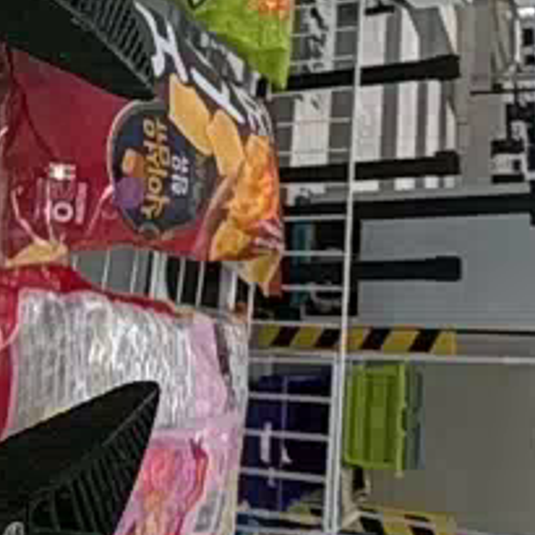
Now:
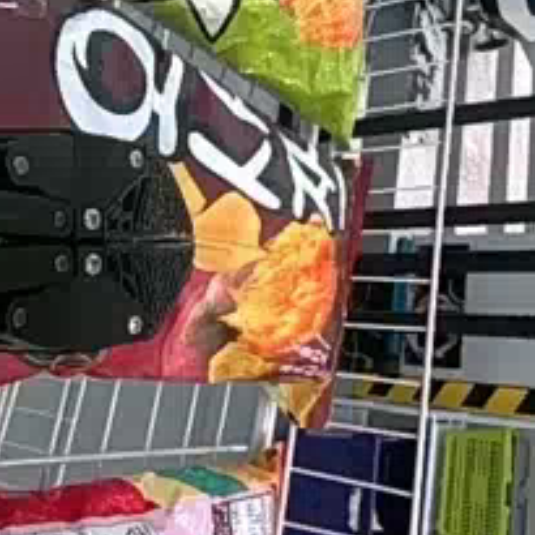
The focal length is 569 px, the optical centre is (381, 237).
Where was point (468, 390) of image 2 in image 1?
[365, 335]
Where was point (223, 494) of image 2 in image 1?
[217, 319]
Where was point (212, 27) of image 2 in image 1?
out of view
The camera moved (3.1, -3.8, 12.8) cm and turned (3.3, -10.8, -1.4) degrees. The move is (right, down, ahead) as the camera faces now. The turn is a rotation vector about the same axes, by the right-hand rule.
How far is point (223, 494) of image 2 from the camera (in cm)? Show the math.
Same point in image 1: (217, 319)
Lens distortion: small
Without the rotation = (217, 319) rotated by (-3.3, 10.8, 1.4) degrees = (325, 347)
Disparity in y = 347 - 494 = -147 px
Pixels from centre = 347 - 237 = 110 px
Depth = (focal length * move down - pixels from centre * move ahead) / disparity = (569 * (-3.8) - 110 * 12.8) / (-147) = (-2162.2 - 1408) / (-147) = -3570.2 / (-147) = 24.3 cm
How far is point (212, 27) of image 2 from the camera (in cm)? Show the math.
Same point in image 1: out of view, so can't triangulate
Estimated depth ≈ 24.9 cm
